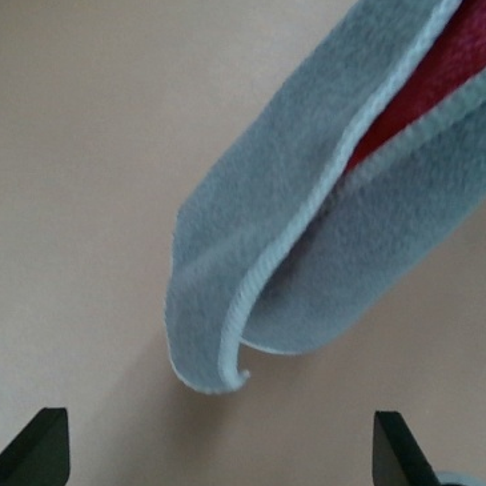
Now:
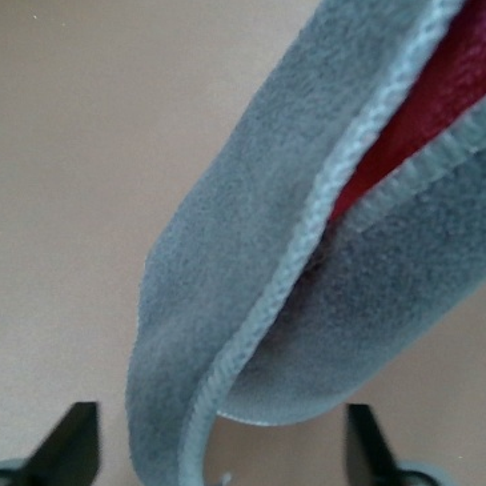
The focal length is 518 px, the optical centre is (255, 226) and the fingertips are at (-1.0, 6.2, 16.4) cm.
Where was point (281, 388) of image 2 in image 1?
[294, 310]
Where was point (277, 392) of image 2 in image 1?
[290, 314]
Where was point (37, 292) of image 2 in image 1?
[53, 251]
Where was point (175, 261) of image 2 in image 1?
[209, 211]
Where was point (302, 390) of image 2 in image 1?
[311, 313]
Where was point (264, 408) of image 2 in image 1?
[277, 330]
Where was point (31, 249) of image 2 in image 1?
[46, 212]
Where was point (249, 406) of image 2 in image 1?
[265, 330]
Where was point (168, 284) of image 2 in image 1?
[202, 229]
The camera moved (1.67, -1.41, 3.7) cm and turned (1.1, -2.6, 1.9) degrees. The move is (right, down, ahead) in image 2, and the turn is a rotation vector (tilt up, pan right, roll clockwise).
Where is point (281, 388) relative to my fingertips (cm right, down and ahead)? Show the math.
Same point in image 1: (294, 310)
Lens distortion: small
Corrected for the turn = (294, 310) rotated by (-1.1, 2.6, -1.9) degrees = (321, 319)
Parallax in y = 319 − 388 = -69 px
Pixels from centre = 319 − 226 = 93 px
Depth = (focal length × move down − pixels from centre × move ahead) / parallax = (518 × (-1.41) − 93 × 3.7) / (-69) = (-730.38 − 344.1) / (-69) = -1074.48 / (-69) = 15.6 cm
Right of the camera = (x − centre x) × depth / focal length = (281 − 255) × 15.6 / 518 = 0.8 cm
Down from the camera = (y − centre y) × depth / focal length = (388 − 226) × 15.6 / 518 = 4.9 cm
Offset = (right, down, depth) − fingertips = (0.8, 4.9, 15.6) − (-1.0, 6.2, 16.4) = (1.8, -1.3, -0.8) cm
Between the fingers? maybe
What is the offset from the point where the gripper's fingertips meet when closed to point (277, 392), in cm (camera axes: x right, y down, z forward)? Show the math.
Same point in image 1: (290, 314)
Lens distortion: small
Corrected for the turn = (290, 314) rotated by (-1.1, 2.6, -1.9) degrees = (317, 323)
Parallax in y = 323 − 392 = -69 px
Pixels from centre = 323 − 226 = 97 px
Depth = (focal length × move down − pixels from centre × move ahead) / parallax = (518 × (-1.41) − 97 × 3.7) / (-69) = (-730.38 − 358.9) / (-69) = -1089.28 / (-69) = 15.8 cm
Right of the camera = (x − centre x) × depth / focal length = (277 − 255) × 15.8 / 518 = 0.7 cm
Down from the camera = (y − centre y) × depth / focal length = (392 − 226) × 15.8 / 518 = 5.1 cm
Offset = (right, down, depth) − fingertips = (0.7, 5.1, 15.8) − (-1.0, 6.2, 16.4) = (1.7, -1.1, -0.6) cm
Between the fingers? maybe
